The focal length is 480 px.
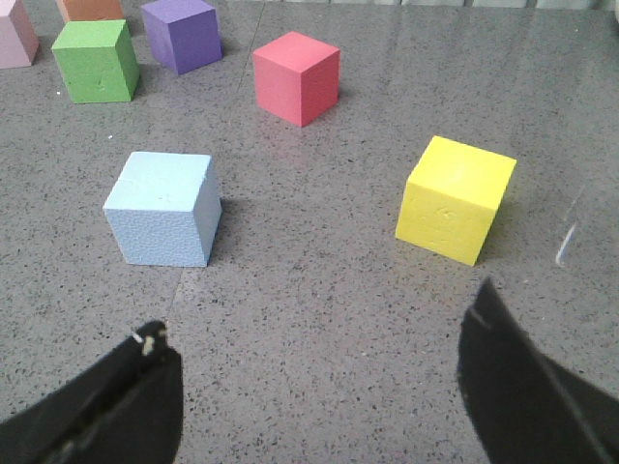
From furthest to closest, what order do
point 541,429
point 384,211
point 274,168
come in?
point 274,168, point 384,211, point 541,429

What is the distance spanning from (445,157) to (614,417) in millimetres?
291

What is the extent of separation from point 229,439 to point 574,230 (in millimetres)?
299

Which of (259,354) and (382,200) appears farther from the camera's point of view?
(382,200)

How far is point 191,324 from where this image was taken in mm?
319

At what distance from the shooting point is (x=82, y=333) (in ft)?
1.031

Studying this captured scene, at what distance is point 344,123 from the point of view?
481mm

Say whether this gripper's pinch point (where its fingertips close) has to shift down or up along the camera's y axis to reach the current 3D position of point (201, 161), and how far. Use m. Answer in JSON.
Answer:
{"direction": "up", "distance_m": 0.075}

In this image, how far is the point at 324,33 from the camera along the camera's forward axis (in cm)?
61.9

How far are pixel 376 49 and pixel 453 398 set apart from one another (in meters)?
0.440

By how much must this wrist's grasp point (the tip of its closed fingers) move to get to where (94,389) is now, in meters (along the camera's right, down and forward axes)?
(-0.040, -0.003, -0.034)

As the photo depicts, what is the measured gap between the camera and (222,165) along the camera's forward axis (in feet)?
1.423

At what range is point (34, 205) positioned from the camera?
396 mm

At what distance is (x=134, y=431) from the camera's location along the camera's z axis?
9.2 centimetres

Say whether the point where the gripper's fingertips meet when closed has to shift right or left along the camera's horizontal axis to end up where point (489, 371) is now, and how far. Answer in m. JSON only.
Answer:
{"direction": "right", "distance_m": 0.034}

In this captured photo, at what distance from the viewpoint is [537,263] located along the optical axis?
1.164ft

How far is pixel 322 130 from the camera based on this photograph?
0.471 meters

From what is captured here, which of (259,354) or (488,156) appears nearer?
(259,354)

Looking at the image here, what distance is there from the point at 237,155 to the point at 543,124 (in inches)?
11.97

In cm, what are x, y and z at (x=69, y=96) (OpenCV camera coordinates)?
(-25.3, -13.3, 51.2)

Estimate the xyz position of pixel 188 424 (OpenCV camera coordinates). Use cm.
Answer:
(-6.7, 11.6, 27.3)

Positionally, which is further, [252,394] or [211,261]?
[211,261]

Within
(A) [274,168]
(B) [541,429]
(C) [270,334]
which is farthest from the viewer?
(A) [274,168]

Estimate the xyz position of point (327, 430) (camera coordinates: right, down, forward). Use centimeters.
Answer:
(1.2, 11.9, 27.1)

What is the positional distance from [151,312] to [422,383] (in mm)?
183

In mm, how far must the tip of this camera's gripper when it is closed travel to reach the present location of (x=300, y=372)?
189
